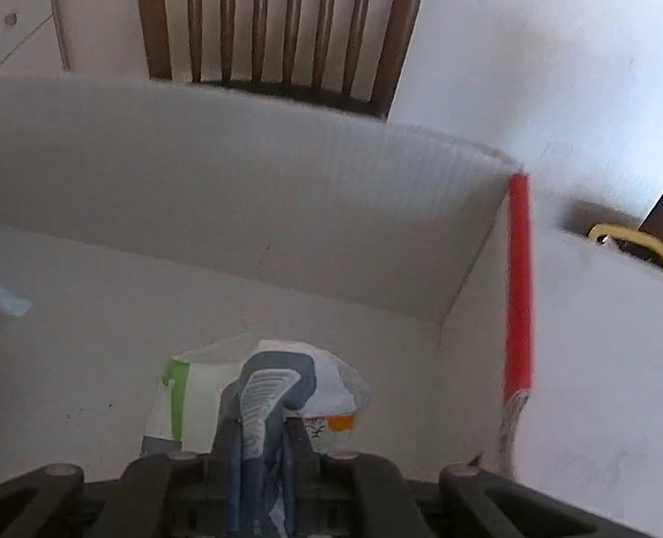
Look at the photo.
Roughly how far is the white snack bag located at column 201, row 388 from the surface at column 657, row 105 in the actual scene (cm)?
103 centimetres.
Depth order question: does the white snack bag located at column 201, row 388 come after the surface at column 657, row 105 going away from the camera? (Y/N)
N.
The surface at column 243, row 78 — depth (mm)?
940 millimetres.
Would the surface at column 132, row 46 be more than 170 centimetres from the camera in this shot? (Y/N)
N.
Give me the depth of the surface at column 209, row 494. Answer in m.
0.09 metres.
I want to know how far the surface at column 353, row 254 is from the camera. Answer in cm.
25 centimetres.
